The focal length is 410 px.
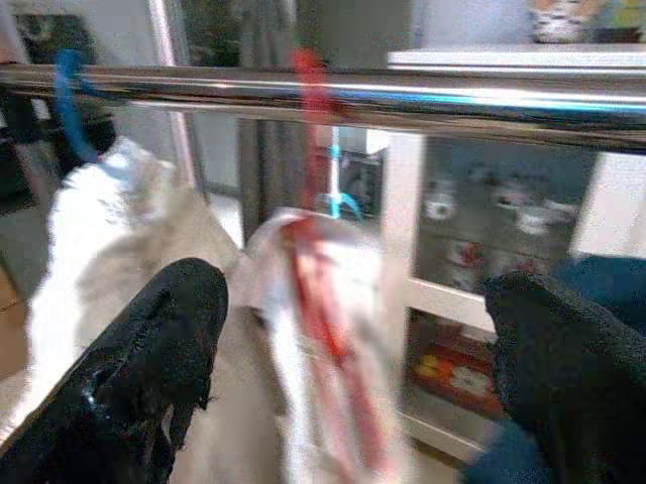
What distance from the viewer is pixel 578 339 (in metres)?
0.070

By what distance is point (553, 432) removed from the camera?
74mm

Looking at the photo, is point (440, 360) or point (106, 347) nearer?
point (106, 347)

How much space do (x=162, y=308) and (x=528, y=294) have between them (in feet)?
0.242

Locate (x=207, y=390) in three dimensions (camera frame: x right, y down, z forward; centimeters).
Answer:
(-2.6, 3.3, 8.9)

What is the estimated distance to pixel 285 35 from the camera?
0.913 metres

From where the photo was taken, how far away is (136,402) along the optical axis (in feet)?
0.205

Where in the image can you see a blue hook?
[68, 101]

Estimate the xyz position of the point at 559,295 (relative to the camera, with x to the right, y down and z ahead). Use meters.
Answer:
(0.048, 0.012, 0.082)

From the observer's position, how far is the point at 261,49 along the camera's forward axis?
0.910m

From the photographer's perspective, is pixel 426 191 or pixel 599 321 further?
pixel 426 191

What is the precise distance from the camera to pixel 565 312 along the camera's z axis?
75 mm

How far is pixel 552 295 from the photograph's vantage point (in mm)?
82

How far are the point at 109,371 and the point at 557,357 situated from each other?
0.077 metres

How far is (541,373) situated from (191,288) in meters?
0.072

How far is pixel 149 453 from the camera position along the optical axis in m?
0.065

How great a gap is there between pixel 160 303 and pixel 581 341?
7.5cm
